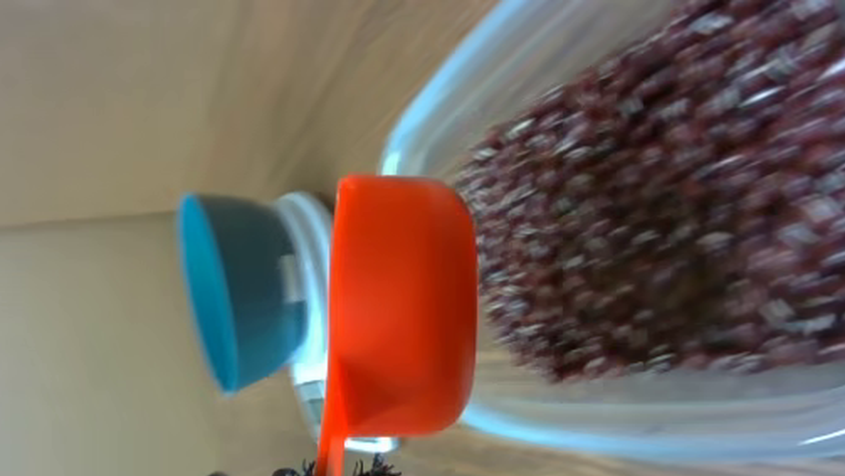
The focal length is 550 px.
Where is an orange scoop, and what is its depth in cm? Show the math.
Pixel: (405, 266)
Edges: (328, 376), (469, 387)
Size in the image = √((469 − 328)² + (387 − 376)²) = 141 px
Physical size ≈ 2.5 cm
Distance from the camera = focal length × physical size ÷ size in the image = 550 × 2.5 ÷ 141 = 9.8 cm
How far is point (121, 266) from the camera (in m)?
1.135
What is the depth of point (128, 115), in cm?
71.6
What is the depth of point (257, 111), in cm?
55.9
